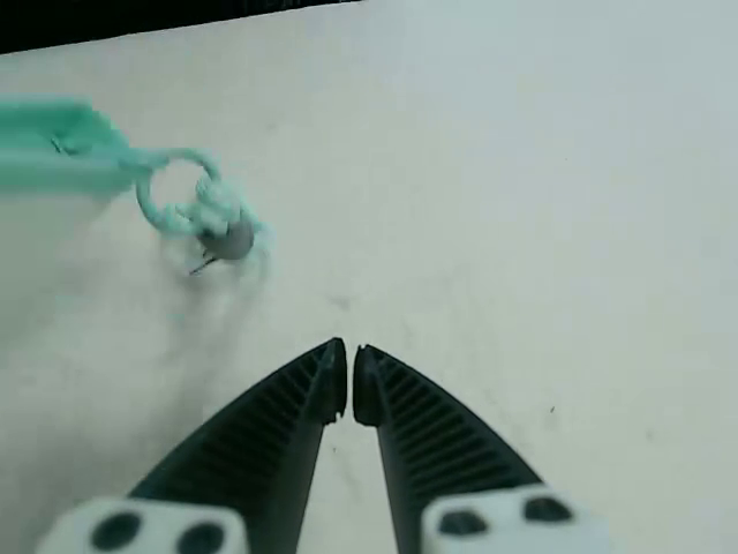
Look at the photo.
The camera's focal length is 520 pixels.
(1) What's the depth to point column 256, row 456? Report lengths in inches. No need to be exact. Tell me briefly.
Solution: Roughly 4 inches from the viewpoint.
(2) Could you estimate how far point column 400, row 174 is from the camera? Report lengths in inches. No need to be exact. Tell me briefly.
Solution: It's 11 inches away.
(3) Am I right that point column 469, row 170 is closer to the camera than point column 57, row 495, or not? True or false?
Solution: False.
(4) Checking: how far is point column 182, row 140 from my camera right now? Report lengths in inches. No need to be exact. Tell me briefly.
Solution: Close to 11 inches.
